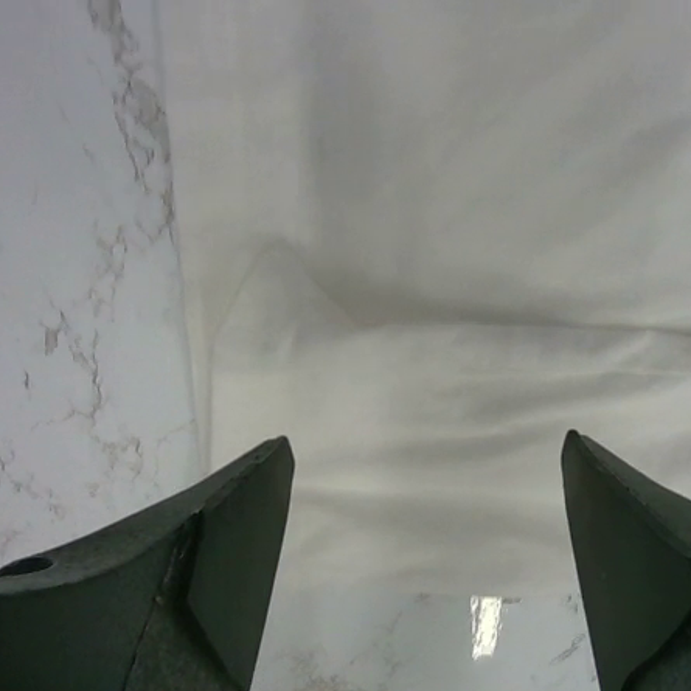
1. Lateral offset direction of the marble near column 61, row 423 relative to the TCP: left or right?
left
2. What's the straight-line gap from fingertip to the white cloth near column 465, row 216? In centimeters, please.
11.5
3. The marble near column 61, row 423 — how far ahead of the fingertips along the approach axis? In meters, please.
0.063
